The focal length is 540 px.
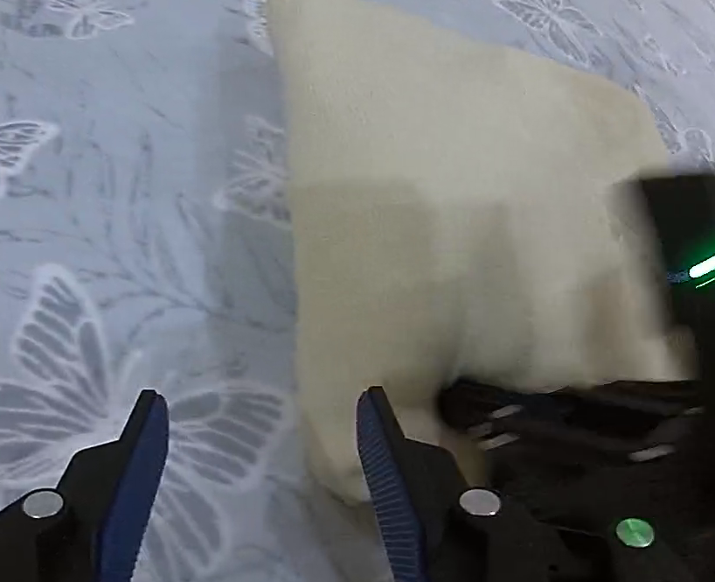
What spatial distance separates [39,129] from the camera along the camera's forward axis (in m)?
0.260

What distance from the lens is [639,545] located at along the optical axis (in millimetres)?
70

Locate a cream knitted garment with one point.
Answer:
(445, 180)

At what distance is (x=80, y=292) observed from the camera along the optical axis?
0.767ft

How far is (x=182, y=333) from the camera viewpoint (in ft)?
0.796

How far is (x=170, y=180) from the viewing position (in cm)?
27.2

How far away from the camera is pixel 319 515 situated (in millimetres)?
231

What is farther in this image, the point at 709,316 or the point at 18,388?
the point at 18,388

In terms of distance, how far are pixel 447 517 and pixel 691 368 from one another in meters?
0.085

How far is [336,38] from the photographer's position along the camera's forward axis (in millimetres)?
263

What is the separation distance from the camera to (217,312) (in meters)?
0.252

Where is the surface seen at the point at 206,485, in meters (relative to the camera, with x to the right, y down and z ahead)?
(-0.063, 0.086, 0.220)

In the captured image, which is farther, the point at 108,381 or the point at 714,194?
the point at 108,381

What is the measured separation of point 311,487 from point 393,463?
154 mm

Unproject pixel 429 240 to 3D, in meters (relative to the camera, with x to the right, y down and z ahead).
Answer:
(0.031, -0.021, 0.226)

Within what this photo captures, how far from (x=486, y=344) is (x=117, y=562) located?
17.7cm

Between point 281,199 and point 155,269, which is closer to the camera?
point 155,269

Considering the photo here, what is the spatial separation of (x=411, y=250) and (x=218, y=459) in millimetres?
123
